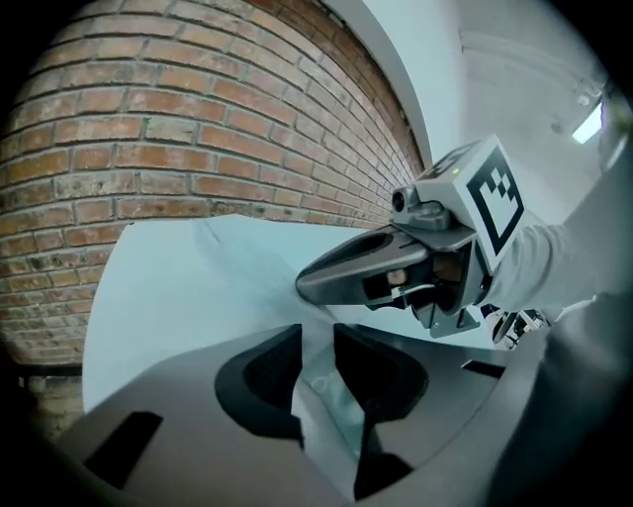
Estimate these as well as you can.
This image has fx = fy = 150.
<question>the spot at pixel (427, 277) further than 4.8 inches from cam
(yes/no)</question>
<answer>no</answer>
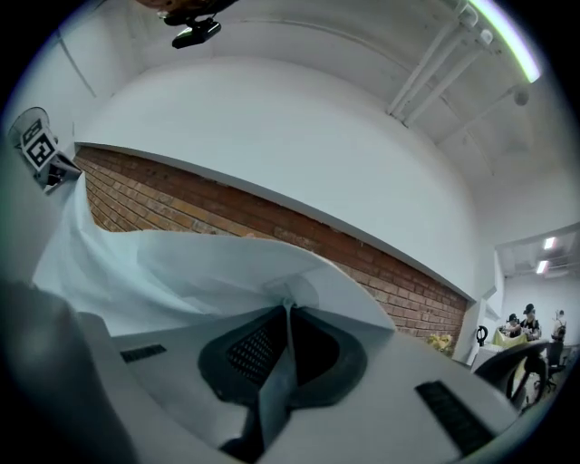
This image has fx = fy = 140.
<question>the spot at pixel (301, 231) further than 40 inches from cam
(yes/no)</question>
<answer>no</answer>
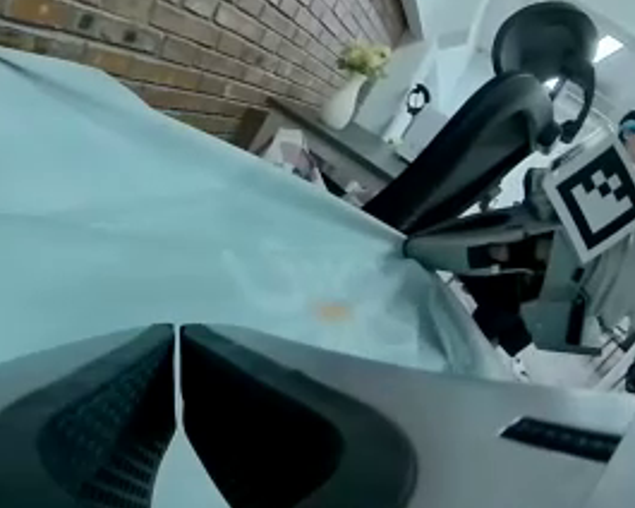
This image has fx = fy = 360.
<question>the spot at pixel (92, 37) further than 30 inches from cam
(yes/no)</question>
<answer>no</answer>
